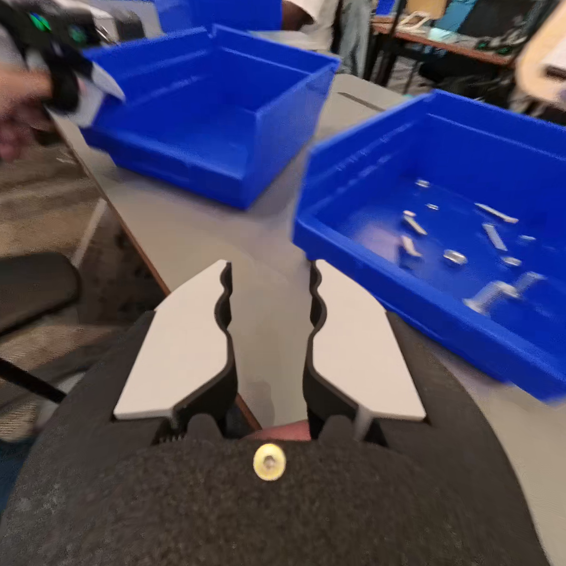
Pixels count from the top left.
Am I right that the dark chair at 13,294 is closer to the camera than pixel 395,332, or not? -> no
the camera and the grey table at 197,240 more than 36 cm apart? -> no
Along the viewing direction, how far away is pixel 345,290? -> about 10.4 cm
